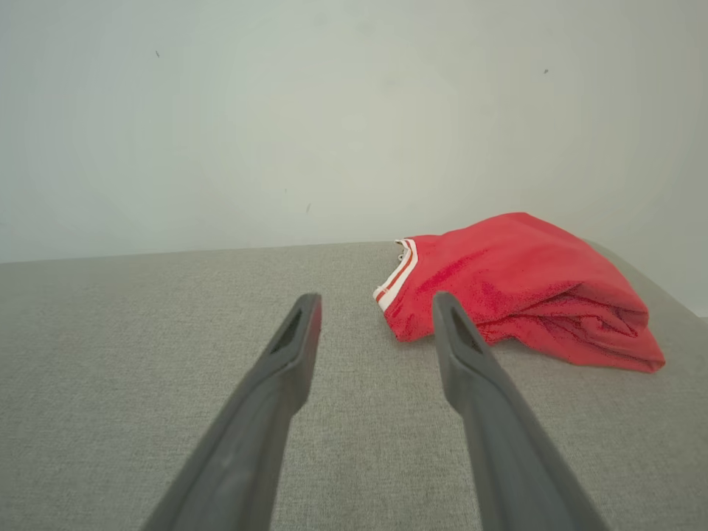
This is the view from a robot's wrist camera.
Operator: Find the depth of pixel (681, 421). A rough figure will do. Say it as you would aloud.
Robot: Twenty-two centimetres
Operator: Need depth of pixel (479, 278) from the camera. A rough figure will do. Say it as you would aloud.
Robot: Twenty-eight centimetres
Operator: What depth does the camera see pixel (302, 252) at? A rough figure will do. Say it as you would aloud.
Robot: Forty-five centimetres
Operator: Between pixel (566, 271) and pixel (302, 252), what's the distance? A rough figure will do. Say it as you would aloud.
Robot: Twenty-nine centimetres
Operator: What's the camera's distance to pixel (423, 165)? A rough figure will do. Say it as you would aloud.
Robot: Fifty-seven centimetres
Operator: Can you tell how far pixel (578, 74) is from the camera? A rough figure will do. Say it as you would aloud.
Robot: Forty-nine centimetres
